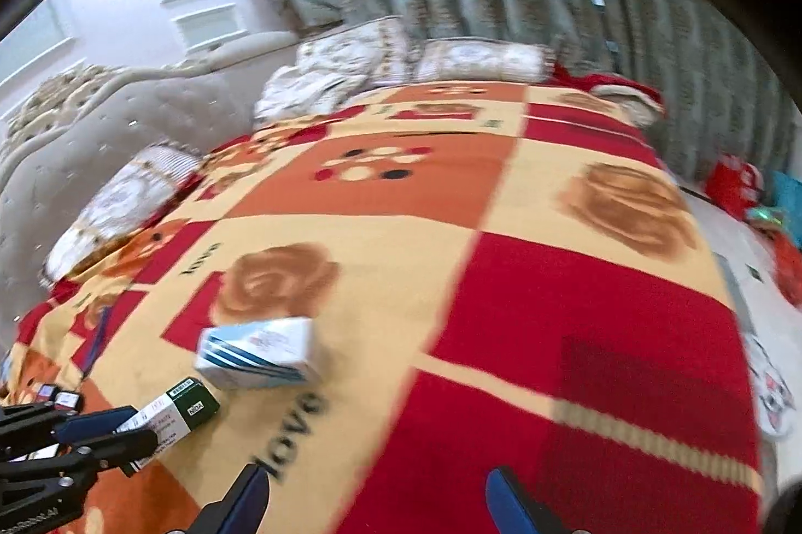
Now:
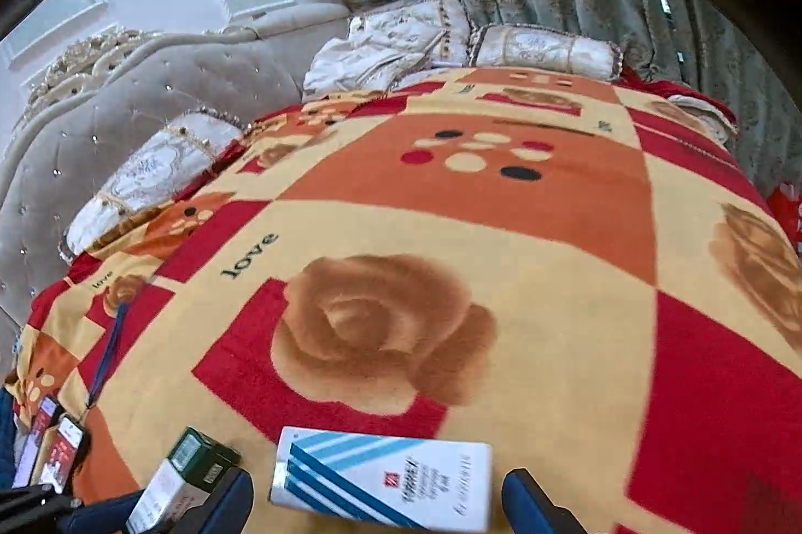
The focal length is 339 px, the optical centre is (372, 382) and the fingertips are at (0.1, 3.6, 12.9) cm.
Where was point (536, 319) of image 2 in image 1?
[370, 263]
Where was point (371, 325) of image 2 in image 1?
[271, 285]
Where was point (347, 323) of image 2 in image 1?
[257, 287]
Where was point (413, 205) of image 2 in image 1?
[311, 210]
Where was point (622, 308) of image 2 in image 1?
[440, 246]
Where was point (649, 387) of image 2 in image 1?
[453, 289]
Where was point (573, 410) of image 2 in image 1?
[385, 309]
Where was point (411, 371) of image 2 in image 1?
[288, 304]
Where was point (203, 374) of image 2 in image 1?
[167, 336]
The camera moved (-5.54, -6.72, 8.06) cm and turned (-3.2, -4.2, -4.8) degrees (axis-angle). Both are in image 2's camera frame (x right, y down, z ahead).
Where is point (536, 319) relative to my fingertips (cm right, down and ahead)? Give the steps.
Same point in image 1: (370, 263)
Lens distortion: too large to triangulate
Depth by eye ~ 14.8 cm
Right of the camera ~ 8.0 cm
Down from the camera ~ -3.1 cm
Offset = (right, down, depth) - fingertips = (8.0, -3.1, 14.8) - (0.1, 3.6, 12.9) = (7.9, -6.7, 1.9) cm
Would closing now pinch that exact spot? no
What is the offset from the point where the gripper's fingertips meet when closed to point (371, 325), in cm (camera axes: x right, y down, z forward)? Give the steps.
Same point in image 1: (271, 285)
Lens distortion: too large to triangulate
Depth by eye ~ 17.3 cm
Right of the camera = (x - centre x) * depth / focal length = (371 - 372) * 17.3 / 339 = -0.1 cm
Down from the camera = (y - centre y) * depth / focal length = (325 - 382) * 17.3 / 339 = -2.9 cm
Offset = (right, down, depth) - fingertips = (-0.1, -2.9, 17.3) - (0.1, 3.6, 12.9) = (-0.2, -6.5, 4.4) cm
Would closing now pinch that exact spot? no
